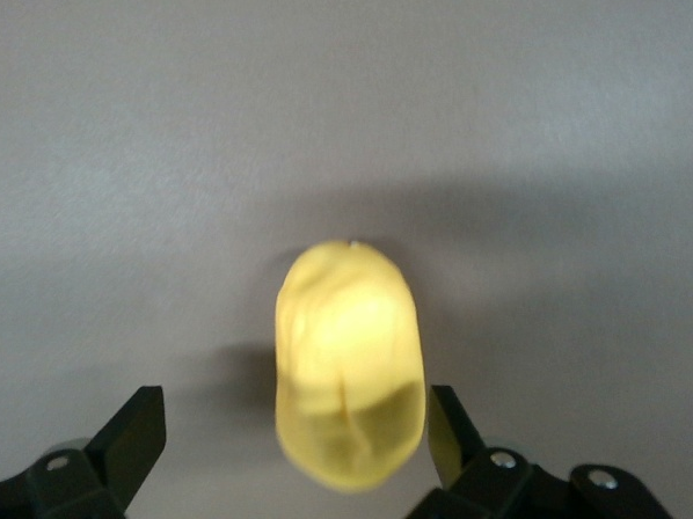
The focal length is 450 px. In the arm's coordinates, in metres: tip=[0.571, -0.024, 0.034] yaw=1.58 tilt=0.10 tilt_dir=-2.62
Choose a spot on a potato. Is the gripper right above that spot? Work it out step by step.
Potato: pixel (349, 357)
Where the gripper would land: (297, 415)
Offset right in the image ≈ 0.019 m
Offset up in the image ≈ 0.027 m
Image right, in the arm's axes = (cos(yaw), sin(yaw)) = (cos(1.58), sin(1.58)) = (-0.009, 1.000)
Image up, in the arm's axes = (-sin(yaw), cos(yaw)) = (-1.000, -0.009)
Move = offset right × image right + offset up × image up = 0.019 × (-0.009, 1.000) + 0.027 × (-1.000, -0.009) = (-0.027, 0.019) m
Target = tip + move = (0.571, -0.024) + (-0.027, 0.019) = (0.544, -0.005) m
Distance to move = √((-0.027)² + 0.019²) = 0.033 m
Lined up (within 0.02 m)? 0.033 ≥ 0.02, so no
